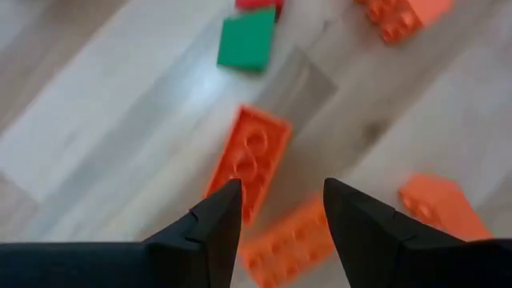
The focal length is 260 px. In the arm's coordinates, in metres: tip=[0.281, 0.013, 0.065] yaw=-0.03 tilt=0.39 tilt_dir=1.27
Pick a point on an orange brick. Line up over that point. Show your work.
Orange brick: pixel (250, 160)
Where the gripper would land: (268, 180)
Gap right in the image ≈ -0.010 m
Gap up in the image ≈ 0.012 m
Image right, in the arm's axes = (cos(yaw), sin(yaw)) = (cos(-0.03), sin(-0.03)) = (1.000, -0.030)
Image up, in the arm's axes = (-sin(yaw), cos(yaw)) = (0.030, 1.000)
Move = gap right * image right + gap up * image up = -0.010 * (1.000, -0.030) + 0.012 * (0.030, 1.000) = (-0.010, 0.012) m
New position = tip + move = (0.281, 0.013) + (-0.010, 0.012) = (0.271, 0.025) m
Distance to move = sqrt((-0.010)^2 + 0.012^2) = 0.016 m
Lined up to begin with (within 0.02 m)? 0.016 < 0.02, so yes
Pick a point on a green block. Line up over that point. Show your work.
Green block: pixel (248, 29)
Where the gripper would land: (268, 180)
Gap right in the image ≈ -0.011 m
Gap up in the image ≈ 0.092 m
Image right, in the arm's axes = (cos(yaw), sin(yaw)) = (cos(-0.03), sin(-0.03)) = (1.000, -0.030)
Image up, in the arm's axes = (-sin(yaw), cos(yaw)) = (0.030, 1.000)
Move = gap right * image right + gap up * image up = -0.011 * (1.000, -0.030) + 0.092 * (0.030, 1.000) = (-0.008, 0.092) m
New position = tip + move = (0.281, 0.013) + (-0.008, 0.092) = (0.273, 0.105) m
Distance to move = sqrt((-0.008)^2 + 0.092^2) = 0.092 m
Lined up to begin with (within 0.02 m)? 0.092 >= 0.02, so no
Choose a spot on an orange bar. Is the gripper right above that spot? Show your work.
Orange bar: pixel (292, 248)
Where the gripper would land: (268, 180)
Gap right in the image ≈ 0.015 m
Gap up in the image ≈ -0.043 m
Image right, in the arm's axes = (cos(yaw), sin(yaw)) = (cos(-0.03), sin(-0.03)) = (1.000, -0.030)
Image up, in the arm's axes = (-sin(yaw), cos(yaw)) = (0.030, 1.000)
Move = gap right * image right + gap up * image up = 0.015 * (1.000, -0.030) + (-0.043) * (0.030, 1.000) = (0.014, -0.043) m
New position = tip + move = (0.281, 0.013) + (0.014, -0.043) = (0.295, -0.030) m
Distance to move = sqrt(0.014^2 + (-0.043)^2) = 0.045 m
Lined up (within 0.02 m)? 0.045 >= 0.02, so no
